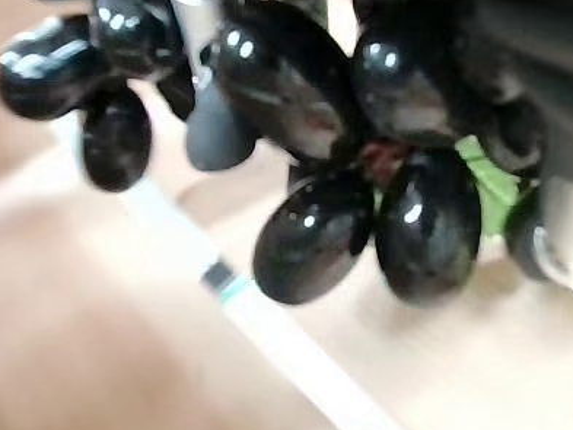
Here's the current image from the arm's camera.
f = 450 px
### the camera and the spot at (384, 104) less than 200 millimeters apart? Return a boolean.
true

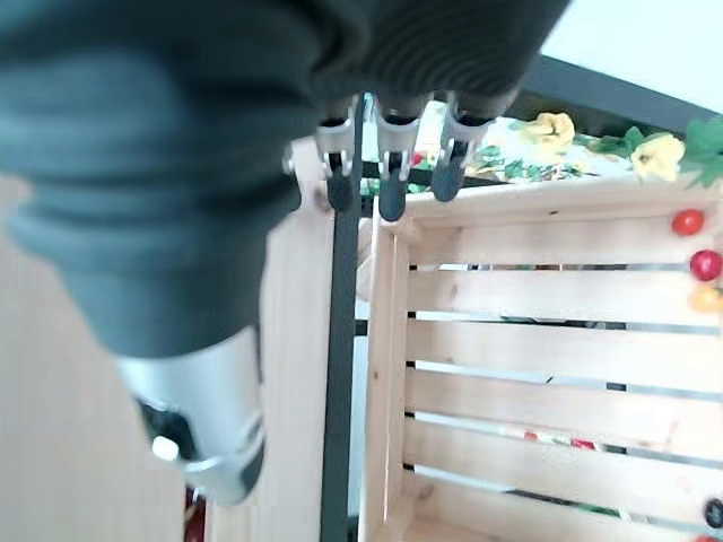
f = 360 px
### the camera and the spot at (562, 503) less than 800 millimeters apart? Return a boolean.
true

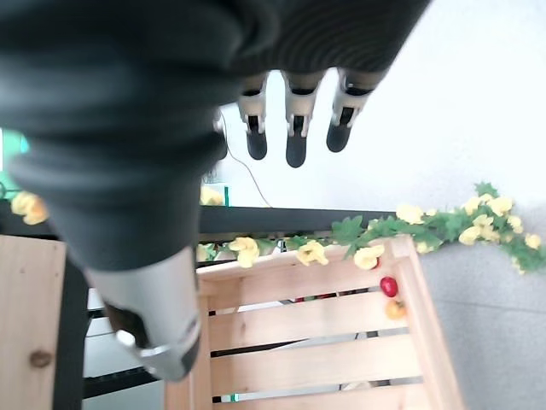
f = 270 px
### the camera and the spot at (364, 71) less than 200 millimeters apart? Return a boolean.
true

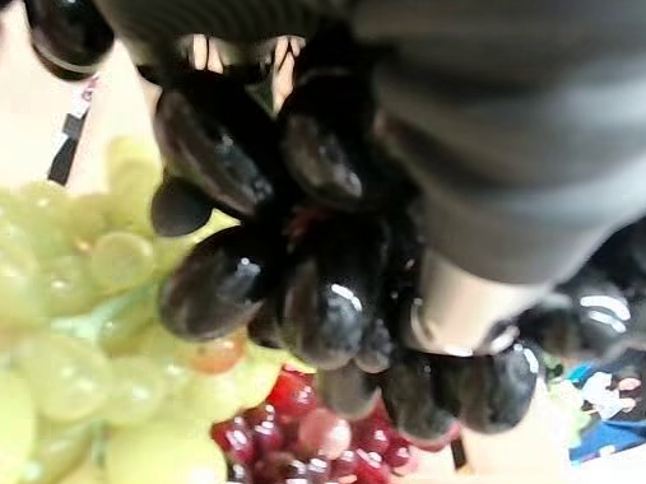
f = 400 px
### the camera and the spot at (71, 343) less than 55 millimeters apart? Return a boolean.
false

